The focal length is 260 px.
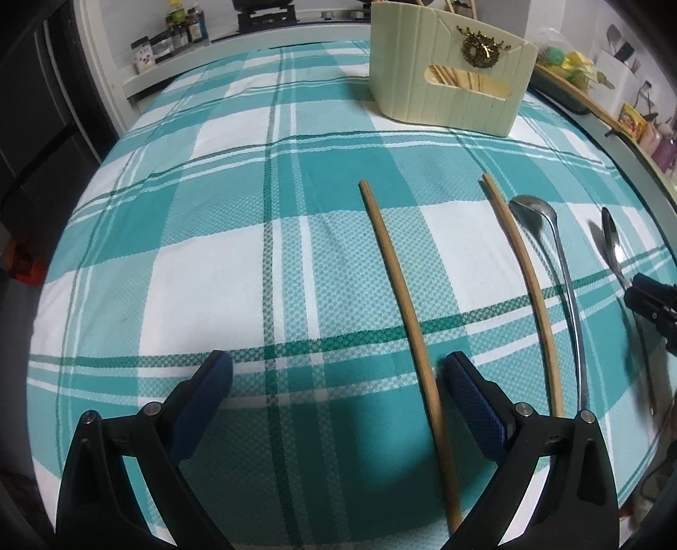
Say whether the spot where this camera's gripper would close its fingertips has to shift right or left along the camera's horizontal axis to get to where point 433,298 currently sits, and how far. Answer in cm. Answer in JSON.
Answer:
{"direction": "right", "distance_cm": 5.0}

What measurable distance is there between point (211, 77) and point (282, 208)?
45.1cm

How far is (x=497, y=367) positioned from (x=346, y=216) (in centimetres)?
11.9

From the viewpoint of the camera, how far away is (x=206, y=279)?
133mm

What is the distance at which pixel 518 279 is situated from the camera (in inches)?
5.09

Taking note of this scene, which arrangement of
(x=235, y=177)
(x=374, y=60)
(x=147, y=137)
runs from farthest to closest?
(x=147, y=137) → (x=374, y=60) → (x=235, y=177)

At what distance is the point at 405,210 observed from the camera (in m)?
0.155

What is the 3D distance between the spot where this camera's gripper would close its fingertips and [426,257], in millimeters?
69

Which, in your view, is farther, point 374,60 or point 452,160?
point 374,60

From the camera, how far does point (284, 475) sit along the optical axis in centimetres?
8.6

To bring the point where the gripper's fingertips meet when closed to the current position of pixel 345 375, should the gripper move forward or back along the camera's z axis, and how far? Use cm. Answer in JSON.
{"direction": "back", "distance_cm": 2.2}

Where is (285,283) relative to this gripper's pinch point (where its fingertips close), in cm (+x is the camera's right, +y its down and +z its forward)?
(-2.6, -3.3, 0.1)

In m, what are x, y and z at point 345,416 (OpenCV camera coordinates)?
(0.004, 0.057, 0.100)

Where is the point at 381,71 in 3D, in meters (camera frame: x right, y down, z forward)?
(0.044, -0.203, 0.192)

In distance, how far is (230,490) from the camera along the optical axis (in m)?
0.081

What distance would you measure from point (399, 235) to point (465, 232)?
44mm

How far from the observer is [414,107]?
199 mm

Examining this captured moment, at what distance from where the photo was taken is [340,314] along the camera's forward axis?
12.2 centimetres

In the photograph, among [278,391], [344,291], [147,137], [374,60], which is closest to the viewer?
[278,391]

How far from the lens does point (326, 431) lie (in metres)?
0.097

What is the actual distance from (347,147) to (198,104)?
0.265 m

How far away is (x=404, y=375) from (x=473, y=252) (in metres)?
0.084

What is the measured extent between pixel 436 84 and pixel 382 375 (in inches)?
9.37

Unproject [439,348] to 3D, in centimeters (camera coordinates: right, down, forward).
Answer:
(4.9, 3.2, 11.3)

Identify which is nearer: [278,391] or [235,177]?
[278,391]

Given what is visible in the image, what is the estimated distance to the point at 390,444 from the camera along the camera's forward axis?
0.305 feet
